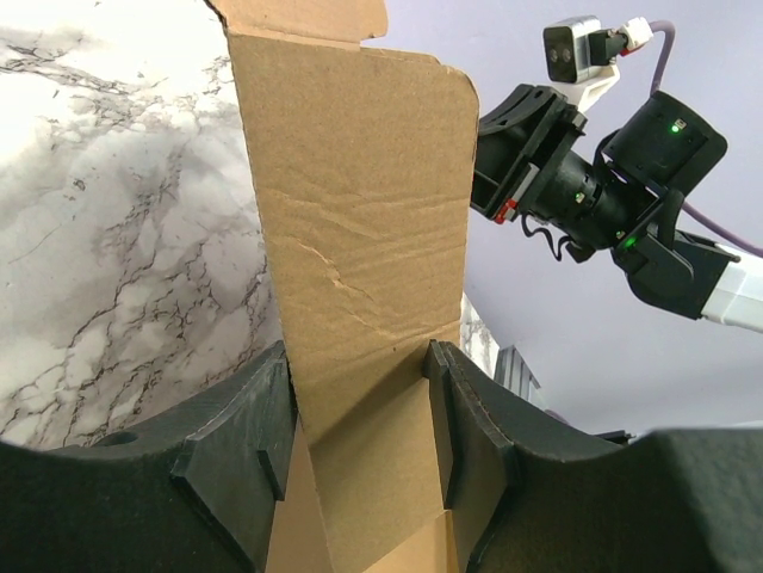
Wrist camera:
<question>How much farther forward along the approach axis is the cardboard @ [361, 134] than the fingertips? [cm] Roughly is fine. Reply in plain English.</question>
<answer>Along the gripper's pointing direction, the cardboard @ [361, 134] lies ahead of the fingertips by 2 centimetres.</answer>
